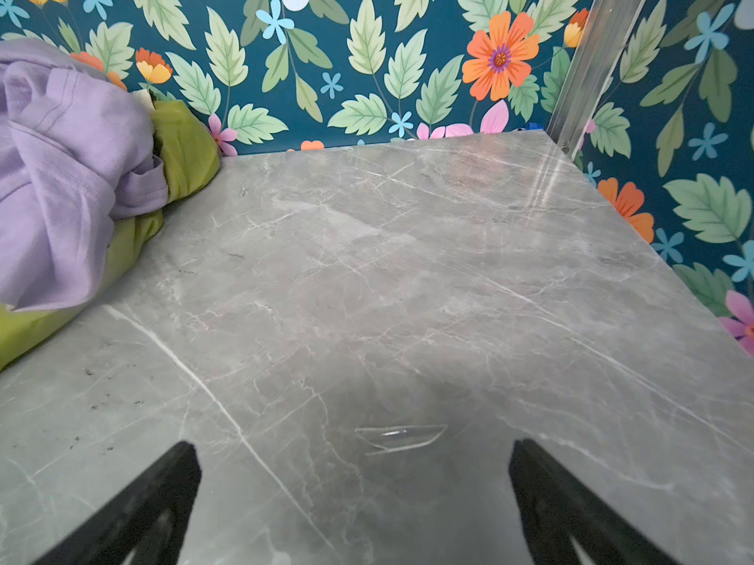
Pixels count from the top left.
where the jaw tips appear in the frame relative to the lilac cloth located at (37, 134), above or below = below
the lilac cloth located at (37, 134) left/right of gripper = left
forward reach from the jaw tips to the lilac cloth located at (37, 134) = 183 mm
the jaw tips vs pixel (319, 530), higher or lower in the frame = higher
